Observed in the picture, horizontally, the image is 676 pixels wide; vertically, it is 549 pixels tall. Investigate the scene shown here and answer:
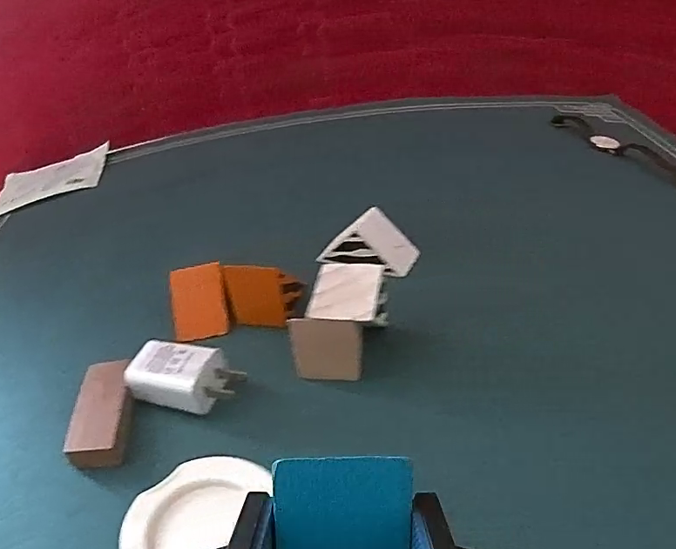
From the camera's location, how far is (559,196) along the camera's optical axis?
38.7 centimetres

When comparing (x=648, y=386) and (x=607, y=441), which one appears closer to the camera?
(x=607, y=441)

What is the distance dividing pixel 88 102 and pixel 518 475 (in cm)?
60.3

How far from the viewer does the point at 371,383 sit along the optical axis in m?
0.247

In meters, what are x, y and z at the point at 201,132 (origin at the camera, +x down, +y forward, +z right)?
(-0.165, 0.586, -0.153)

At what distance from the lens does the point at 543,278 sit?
0.303 m

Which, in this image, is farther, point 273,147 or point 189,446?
point 273,147

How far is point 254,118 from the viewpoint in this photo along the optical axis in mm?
607

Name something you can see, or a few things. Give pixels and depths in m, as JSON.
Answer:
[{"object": "green table", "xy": [561, 453], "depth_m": 0.201}, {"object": "brown block", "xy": [98, 414], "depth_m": 0.229}, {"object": "tan block", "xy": [326, 348], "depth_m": 0.240}, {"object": "blue block", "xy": [341, 530], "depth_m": 0.100}, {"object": "white charger", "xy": [180, 377], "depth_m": 0.232}, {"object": "paper sheet", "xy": [48, 179], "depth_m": 0.529}]

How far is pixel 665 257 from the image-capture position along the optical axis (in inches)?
12.34

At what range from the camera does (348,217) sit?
0.384 m

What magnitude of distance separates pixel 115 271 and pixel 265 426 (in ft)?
0.642

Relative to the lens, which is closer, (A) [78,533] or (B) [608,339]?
(A) [78,533]

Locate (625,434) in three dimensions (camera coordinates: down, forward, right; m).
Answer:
(0.066, 0.204, 0.127)

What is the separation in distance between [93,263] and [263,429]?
0.224m

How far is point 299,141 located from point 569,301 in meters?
0.325

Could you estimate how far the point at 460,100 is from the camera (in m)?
0.594

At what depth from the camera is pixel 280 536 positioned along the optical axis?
0.327 feet
